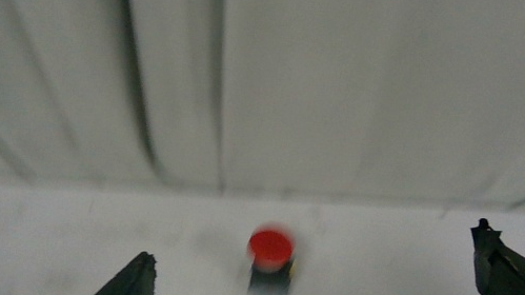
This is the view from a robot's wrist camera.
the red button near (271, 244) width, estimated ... 3.5 cm
